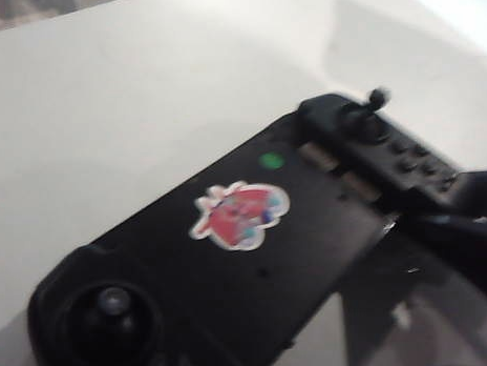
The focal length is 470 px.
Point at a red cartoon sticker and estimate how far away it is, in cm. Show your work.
Pixel: (238, 212)
Edges: (200, 210), (278, 221)
Size in pixels = sqrt((278 - 200)**2 + (221 - 210)**2) = 79 px
Real size ~ 3.7 cm
Distance from the camera = focal length * real size / size in pixels = 470 * 3.7 / 79 = 22.0 cm
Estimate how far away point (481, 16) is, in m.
1.23
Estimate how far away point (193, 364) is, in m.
0.16
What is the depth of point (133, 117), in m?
0.27
